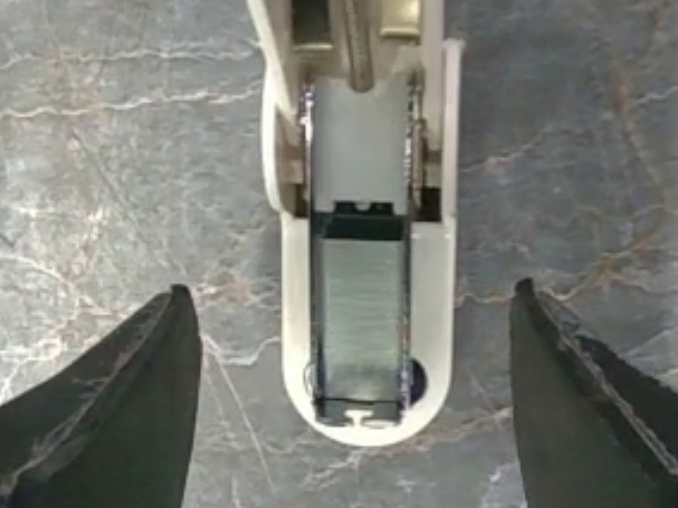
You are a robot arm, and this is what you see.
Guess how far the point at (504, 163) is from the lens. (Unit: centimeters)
16.4 cm
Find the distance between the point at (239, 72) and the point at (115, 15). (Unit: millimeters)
22 mm
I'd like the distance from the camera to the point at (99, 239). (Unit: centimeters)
17.5 cm
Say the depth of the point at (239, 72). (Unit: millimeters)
166 mm
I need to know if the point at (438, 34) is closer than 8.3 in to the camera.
yes
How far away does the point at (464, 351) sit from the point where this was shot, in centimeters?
17.3 cm
